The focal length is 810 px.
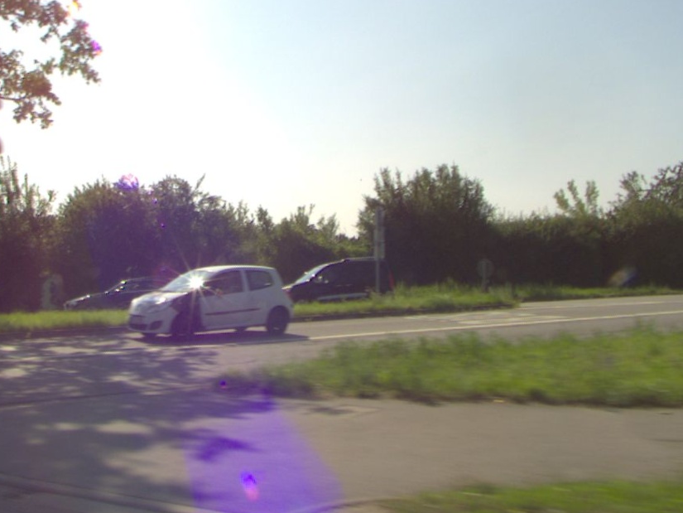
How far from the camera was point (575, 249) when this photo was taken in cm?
4594

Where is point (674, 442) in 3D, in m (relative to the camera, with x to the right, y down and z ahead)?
(2.83, 1.56, 7.78)

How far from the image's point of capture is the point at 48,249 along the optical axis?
1331 inches

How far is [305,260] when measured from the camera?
40.1 m

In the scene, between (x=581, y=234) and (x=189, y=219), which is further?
(x=581, y=234)

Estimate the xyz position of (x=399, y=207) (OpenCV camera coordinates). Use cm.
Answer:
(276, -240, 4290)

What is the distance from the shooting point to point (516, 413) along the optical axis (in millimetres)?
9082

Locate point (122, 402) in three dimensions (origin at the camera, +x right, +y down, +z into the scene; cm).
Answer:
(-251, 162, 908)

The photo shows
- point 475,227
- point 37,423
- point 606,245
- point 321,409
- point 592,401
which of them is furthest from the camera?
point 606,245

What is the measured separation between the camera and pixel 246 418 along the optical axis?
26.9 feet

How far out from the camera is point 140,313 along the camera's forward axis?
16147 millimetres

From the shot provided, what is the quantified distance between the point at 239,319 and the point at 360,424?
935 centimetres

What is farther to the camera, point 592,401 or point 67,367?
point 67,367

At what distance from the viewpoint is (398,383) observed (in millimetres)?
9677

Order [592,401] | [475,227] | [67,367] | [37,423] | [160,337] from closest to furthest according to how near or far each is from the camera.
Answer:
[37,423] < [592,401] < [67,367] < [160,337] < [475,227]

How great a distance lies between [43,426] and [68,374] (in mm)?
3668

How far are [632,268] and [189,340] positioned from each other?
35.8 meters

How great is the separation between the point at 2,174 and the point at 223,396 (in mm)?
27918

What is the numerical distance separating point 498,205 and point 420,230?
490cm

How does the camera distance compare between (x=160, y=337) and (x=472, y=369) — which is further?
(x=160, y=337)

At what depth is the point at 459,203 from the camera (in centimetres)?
4532

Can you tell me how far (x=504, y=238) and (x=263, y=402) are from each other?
36.8 m

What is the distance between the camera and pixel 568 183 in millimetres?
50371
